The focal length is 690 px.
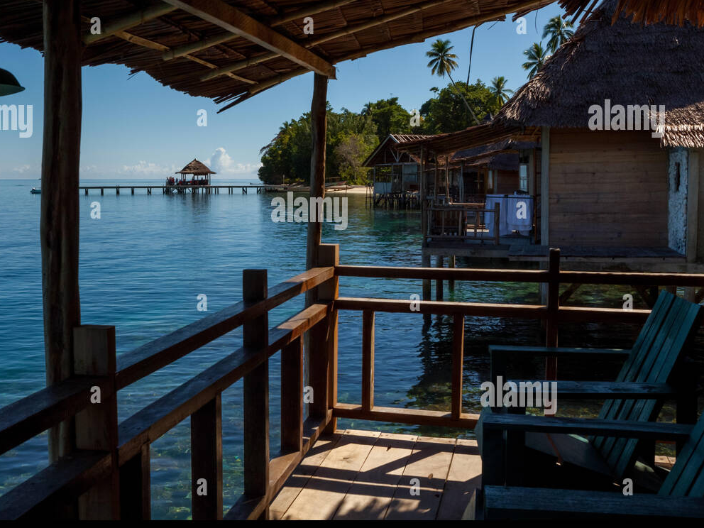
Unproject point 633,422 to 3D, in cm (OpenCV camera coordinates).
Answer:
(97, 55, 245)

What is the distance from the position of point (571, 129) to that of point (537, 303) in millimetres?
5143

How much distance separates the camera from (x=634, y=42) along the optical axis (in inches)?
565

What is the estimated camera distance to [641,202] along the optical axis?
13.8 m

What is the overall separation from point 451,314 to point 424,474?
986mm

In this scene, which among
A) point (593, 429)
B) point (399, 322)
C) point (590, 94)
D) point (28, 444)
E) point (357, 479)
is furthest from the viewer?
point (399, 322)

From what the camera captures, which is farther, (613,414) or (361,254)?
(361,254)

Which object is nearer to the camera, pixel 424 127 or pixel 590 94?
pixel 590 94

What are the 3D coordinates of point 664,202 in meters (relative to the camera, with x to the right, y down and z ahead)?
(6.09, -1.21, 13.79)

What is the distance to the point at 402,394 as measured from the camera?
11.3m

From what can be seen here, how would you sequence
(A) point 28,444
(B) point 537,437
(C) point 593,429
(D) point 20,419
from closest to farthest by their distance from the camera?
1. (D) point 20,419
2. (C) point 593,429
3. (B) point 537,437
4. (A) point 28,444

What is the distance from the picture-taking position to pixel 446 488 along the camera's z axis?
149 inches

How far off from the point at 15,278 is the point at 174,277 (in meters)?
6.65

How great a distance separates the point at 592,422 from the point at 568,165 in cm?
1207

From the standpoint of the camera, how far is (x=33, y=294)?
79.4 feet

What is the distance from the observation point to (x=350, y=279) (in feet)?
73.2

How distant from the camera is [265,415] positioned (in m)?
3.17

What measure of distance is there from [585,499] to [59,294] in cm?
176

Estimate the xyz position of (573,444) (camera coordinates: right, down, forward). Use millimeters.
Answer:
(973, 794, 3115)

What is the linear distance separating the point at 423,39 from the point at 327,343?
6.85 ft

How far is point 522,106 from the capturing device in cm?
1344

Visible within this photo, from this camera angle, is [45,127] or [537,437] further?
[537,437]

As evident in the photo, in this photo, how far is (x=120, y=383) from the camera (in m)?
2.01
